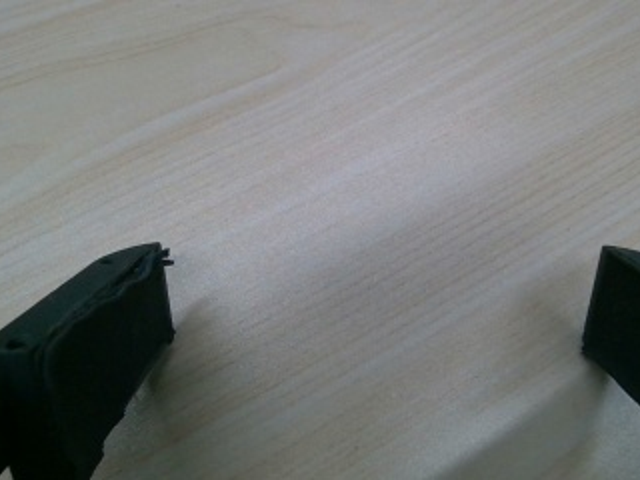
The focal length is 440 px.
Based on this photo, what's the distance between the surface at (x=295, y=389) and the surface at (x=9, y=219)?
Best guess: 0.089 m.
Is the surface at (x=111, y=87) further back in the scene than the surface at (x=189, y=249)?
yes
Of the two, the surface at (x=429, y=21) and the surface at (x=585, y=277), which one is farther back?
Farther: the surface at (x=429, y=21)
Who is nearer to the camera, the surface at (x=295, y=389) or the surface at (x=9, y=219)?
Going with the surface at (x=295, y=389).
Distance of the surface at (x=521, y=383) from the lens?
I'd estimate 0.094 m.
